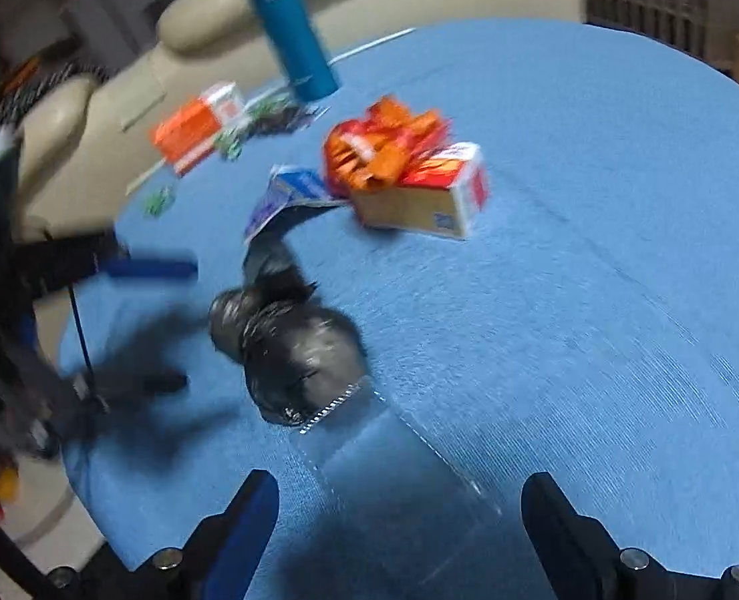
please estimate depth for the spot at column 462, row 559
A. 9 cm
B. 14 cm

B

please estimate depth for the spot at column 579, row 438
A. 15 cm
B. 31 cm

A

please estimate depth for the spot at column 262, row 317
A. 20 cm
B. 8 cm
C. 5 cm
D. 13 cm

A

please estimate depth for the spot at column 392, row 412
A. 64 cm
B. 19 cm
C. 35 cm

B

